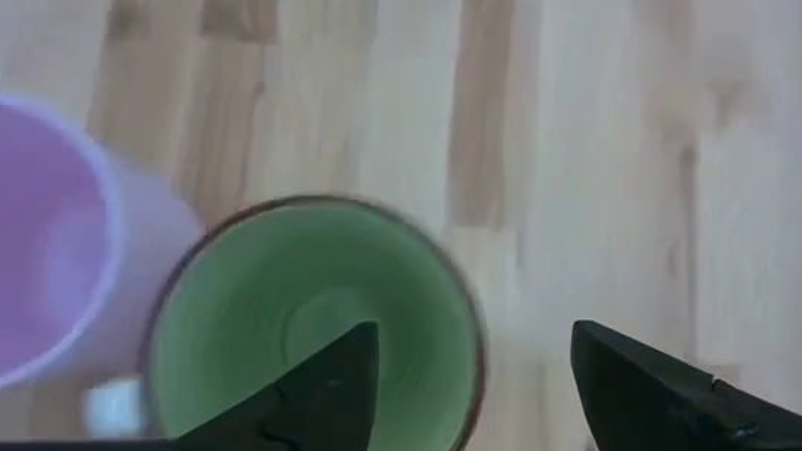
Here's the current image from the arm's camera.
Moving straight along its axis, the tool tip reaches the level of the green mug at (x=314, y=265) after 2 in.
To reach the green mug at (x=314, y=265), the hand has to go left.
